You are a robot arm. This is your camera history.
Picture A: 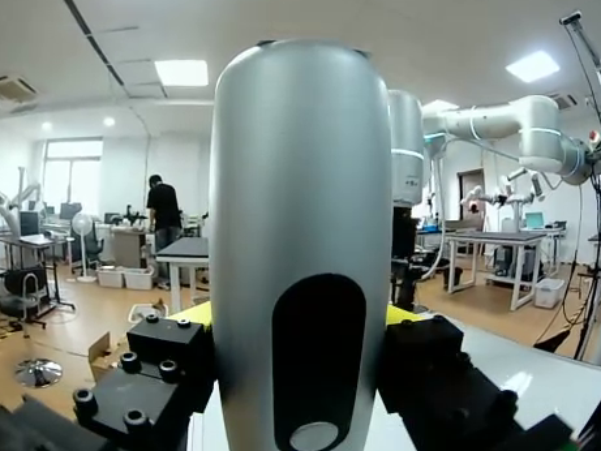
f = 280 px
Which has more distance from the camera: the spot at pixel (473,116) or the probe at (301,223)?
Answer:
spot at pixel (473,116)
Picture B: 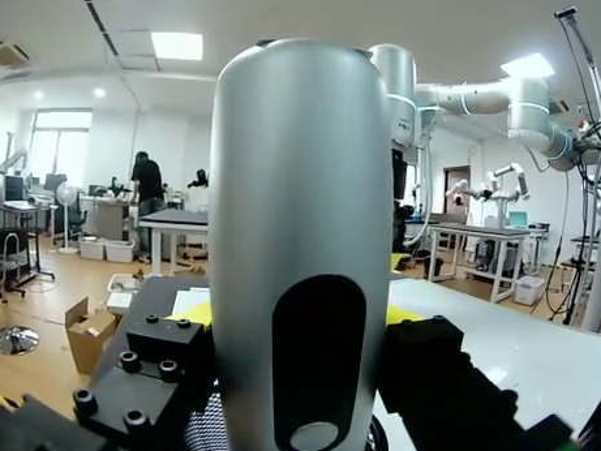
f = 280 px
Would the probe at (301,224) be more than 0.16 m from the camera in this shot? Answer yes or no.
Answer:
No
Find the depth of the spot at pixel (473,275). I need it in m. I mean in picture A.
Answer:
3.25
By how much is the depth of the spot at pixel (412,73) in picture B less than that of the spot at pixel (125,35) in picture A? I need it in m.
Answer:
1.29
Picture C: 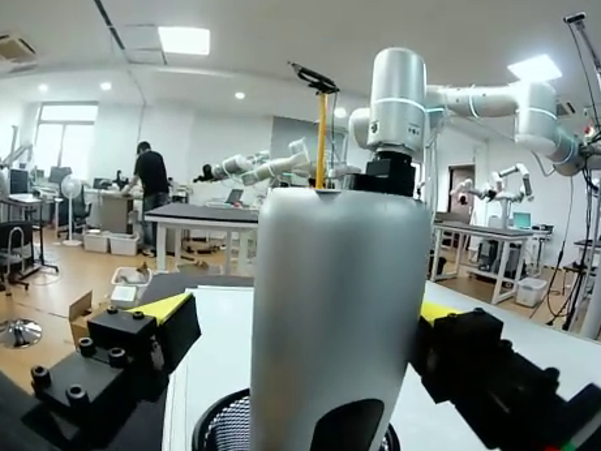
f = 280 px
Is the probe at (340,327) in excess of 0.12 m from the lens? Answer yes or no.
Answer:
No
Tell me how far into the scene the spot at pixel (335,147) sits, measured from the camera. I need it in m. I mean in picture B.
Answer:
0.07
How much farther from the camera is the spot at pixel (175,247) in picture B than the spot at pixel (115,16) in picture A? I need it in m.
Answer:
1.15
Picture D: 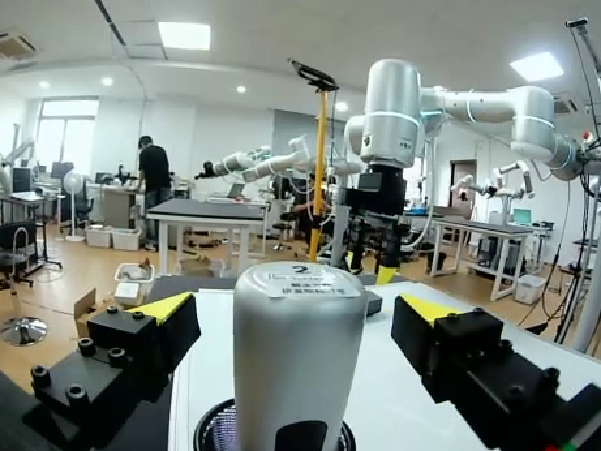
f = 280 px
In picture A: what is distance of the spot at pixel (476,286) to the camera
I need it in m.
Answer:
3.23
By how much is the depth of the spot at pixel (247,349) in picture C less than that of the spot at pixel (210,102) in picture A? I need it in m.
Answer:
3.08
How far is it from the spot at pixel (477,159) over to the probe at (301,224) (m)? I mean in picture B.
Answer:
6.64
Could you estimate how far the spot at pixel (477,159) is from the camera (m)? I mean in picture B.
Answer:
5.17
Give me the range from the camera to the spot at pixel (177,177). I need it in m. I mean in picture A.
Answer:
4.62
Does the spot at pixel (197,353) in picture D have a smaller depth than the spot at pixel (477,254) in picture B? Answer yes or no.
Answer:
Yes
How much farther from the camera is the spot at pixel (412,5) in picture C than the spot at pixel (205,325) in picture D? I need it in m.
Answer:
1.20
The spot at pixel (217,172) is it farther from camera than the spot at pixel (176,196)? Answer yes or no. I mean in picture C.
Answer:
No
